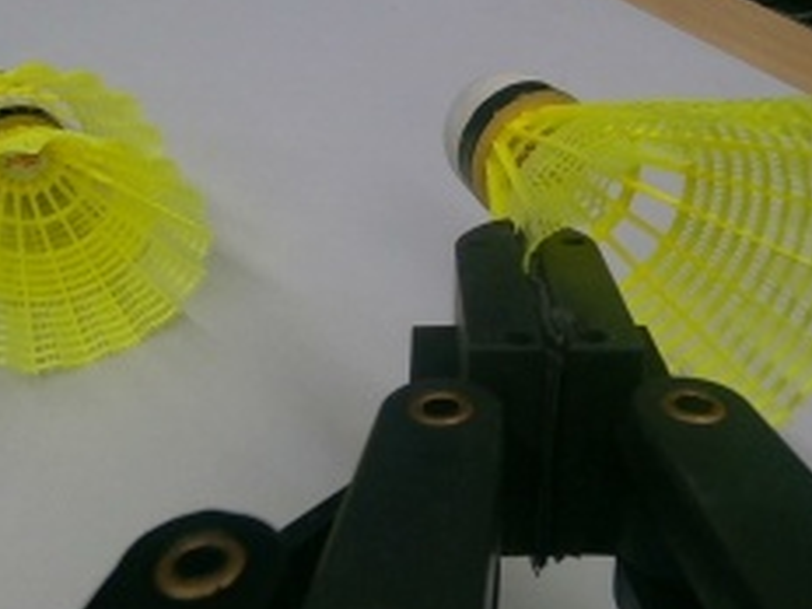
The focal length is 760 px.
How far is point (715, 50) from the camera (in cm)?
34.0
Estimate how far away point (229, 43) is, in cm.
30.0
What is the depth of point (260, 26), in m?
0.31
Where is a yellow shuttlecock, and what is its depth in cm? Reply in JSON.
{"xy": [50, 208], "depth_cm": 21.8}
